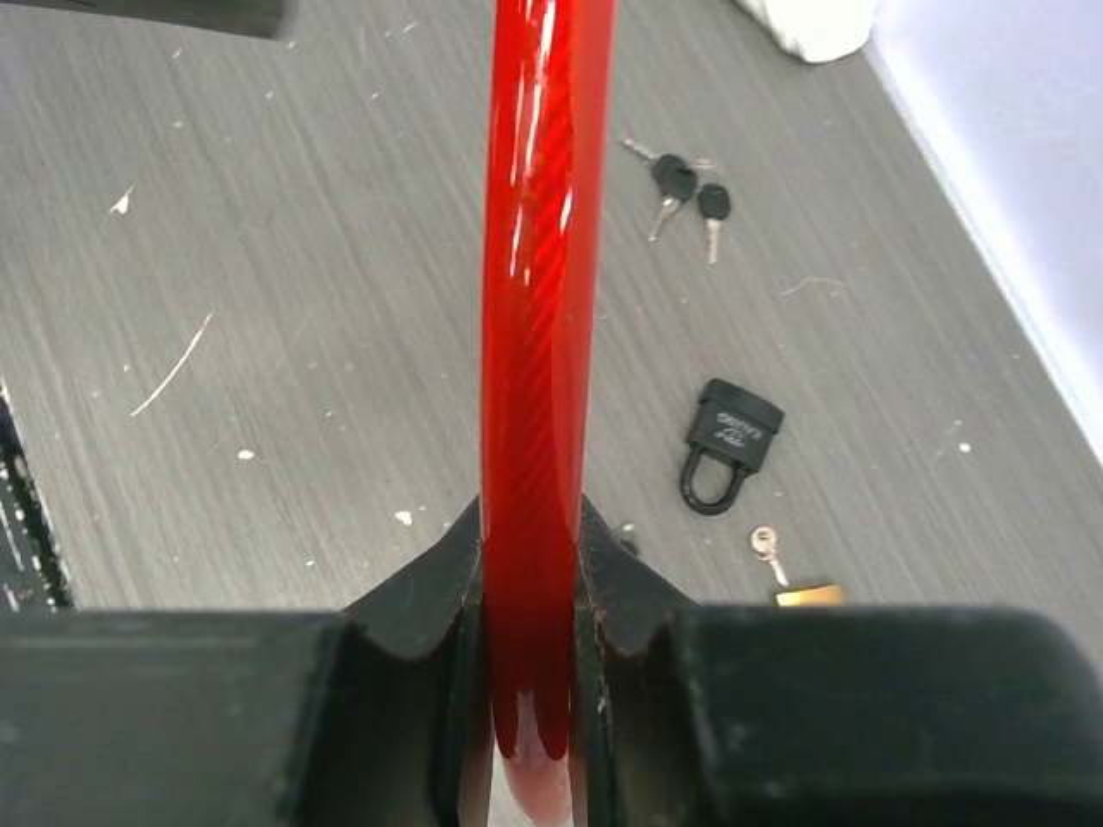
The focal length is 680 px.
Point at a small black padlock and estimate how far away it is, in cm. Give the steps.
Position in the image: (736, 422)
Opposite edges: (694, 508), (749, 391)
Size in the image = sqrt((749 - 694)**2 + (508 - 391)**2) = 129 px
Actual size ~ 8.8 cm
Distance = focal length * actual size / size in the image = 680 * 8.8 / 129 = 46.4 cm
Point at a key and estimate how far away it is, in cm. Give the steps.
Position in the image: (714, 202)
Opposite edges: (713, 183), (713, 264)
Size in the image = 264 - 183 = 81 px
Actual size ~ 6.4 cm
Distance = focal length * actual size / size in the image = 680 * 6.4 / 81 = 53.7 cm
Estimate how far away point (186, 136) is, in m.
0.46
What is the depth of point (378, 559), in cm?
42.4
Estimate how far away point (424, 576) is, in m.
0.09
